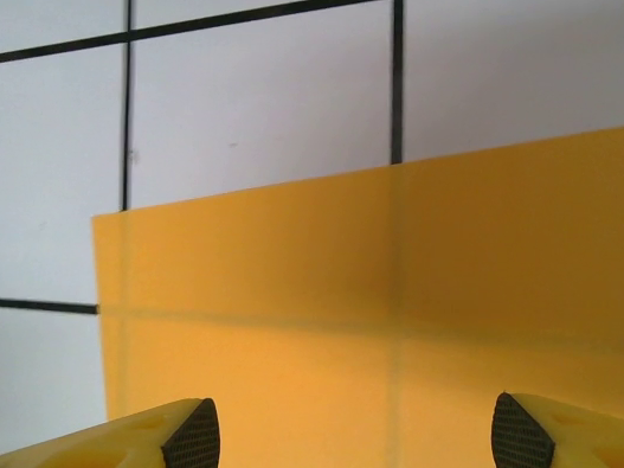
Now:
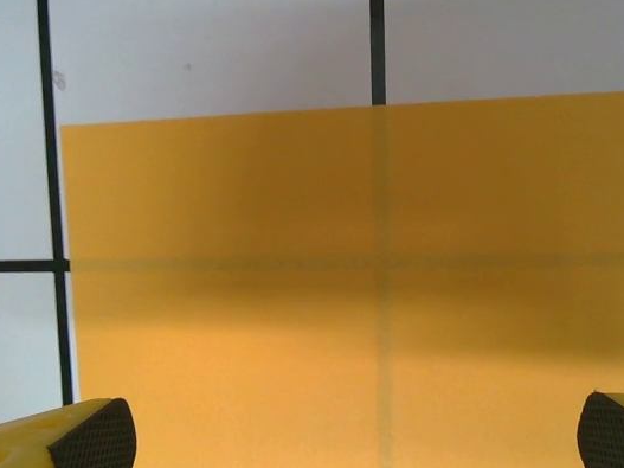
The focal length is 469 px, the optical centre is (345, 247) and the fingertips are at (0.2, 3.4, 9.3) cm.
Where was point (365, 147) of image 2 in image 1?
[381, 204]
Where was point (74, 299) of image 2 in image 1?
[102, 337]
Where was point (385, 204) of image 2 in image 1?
[398, 258]
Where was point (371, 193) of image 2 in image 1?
[385, 248]
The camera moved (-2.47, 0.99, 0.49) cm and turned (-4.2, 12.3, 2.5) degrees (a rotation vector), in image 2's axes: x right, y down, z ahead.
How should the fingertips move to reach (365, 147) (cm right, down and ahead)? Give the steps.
In image 1: (381, 204)
Lens distortion: small
Without the rotation = (381, 204) rotated by (4.2, -12.3, -2.5) degrees = (277, 169)
Disparity in x = 277 - 365 = -88 px
Pixels from centre = 277 - 345 = -68 px
Depth = (focal length * move right - pixels from centre * move ahead) / disparity = (469 * (-2.47) - (-68) * 0.49) / (-88) = (-1158.43 - (-33.32)) / (-88) = -1125.11 / (-88) = 12.8 cm
Right of the camera = (x - centre x) * depth / focal length = (365 - 345) * 12.8 / 469 = 0.5 cm
Down from the camera = (y - centre y) * depth / focal length = (147 - 247) * 12.8 / 469 = -2.7 cm
Offset = (right, down, depth) - fingertips = (0.5, -2.7, 12.8) - (0.2, 3.4, 9.3) = (0.3, -6.1, 3.5) cm
Would the fingertips close on that exact spot? no
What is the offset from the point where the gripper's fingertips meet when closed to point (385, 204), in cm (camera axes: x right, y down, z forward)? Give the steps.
In image 1: (398, 258)
Lens distortion: small
Without the rotation = (398, 258) rotated by (4.2, -12.3, -2.5) degrees = (297, 223)
Disparity in x = 297 - 385 = -88 px
Pixels from centre = 297 - 345 = -48 px
Depth = (focal length * move right - pixels from centre * move ahead) / disparity = (469 * (-2.47) - (-48) * 0.49) / (-88) = (-1158.43 - (-23.52)) / (-88) = -1134.91 / (-88) = 12.9 cm
Right of the camera = (x - centre x) * depth / focal length = (385 - 345) * 12.9 / 469 = 1.1 cm
Down from the camera = (y - centre y) * depth / focal length = (204 - 247) * 12.9 / 469 = -1.2 cm
Offset = (right, down, depth) - fingertips = (1.1, -1.2, 12.9) - (0.2, 3.4, 9.3) = (0.9, -4.6, 3.6) cm
Would the fingertips close on that exact spot? no
